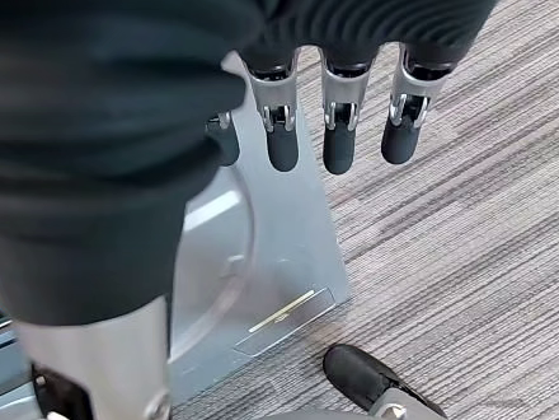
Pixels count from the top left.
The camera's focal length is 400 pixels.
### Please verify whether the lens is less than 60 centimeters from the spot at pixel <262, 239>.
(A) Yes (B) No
A

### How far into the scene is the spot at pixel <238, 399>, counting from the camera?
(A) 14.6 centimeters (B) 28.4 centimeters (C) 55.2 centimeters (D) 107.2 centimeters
C

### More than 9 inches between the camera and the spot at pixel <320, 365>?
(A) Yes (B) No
A

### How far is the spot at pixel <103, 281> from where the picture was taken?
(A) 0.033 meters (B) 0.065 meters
B

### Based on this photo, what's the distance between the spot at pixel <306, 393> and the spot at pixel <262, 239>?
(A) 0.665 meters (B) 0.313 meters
B

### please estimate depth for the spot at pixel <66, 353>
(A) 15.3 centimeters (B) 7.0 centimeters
B

